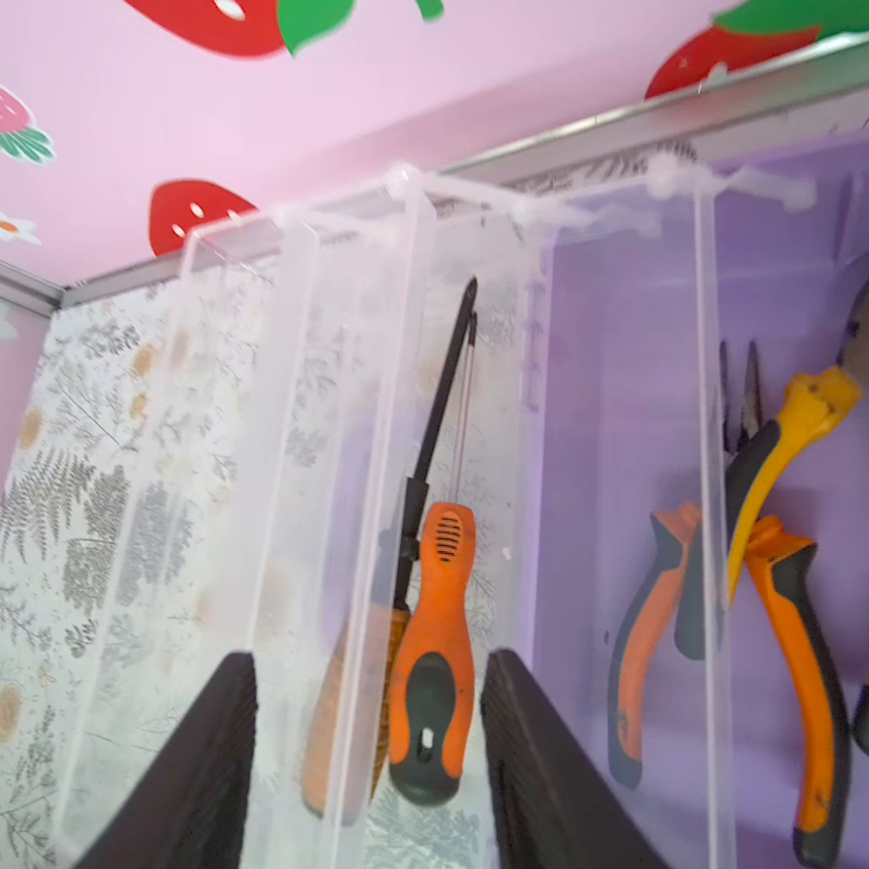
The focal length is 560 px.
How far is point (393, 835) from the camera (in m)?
0.259
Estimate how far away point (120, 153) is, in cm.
42.5
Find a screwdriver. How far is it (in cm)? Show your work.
Position in the image: (431, 678)
Edges: (398, 651), (471, 655)
Span in pixels = √((471 - 398)² + (655 - 651)²) = 73 px
Actual span ≈ 2.3 cm
Depth = focal length · actual span / span in pixels = 560 · 2.3 / 73 = 17.6 cm
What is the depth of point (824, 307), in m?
0.228
